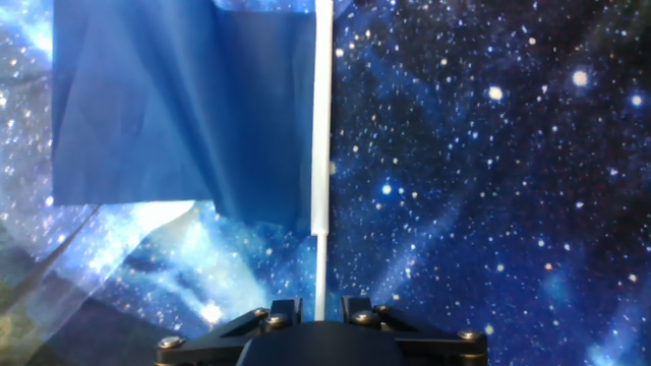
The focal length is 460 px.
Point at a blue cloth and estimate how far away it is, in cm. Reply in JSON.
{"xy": [184, 74], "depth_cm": 28.1}
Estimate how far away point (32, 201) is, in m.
0.278
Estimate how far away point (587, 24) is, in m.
0.288
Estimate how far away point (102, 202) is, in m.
0.278
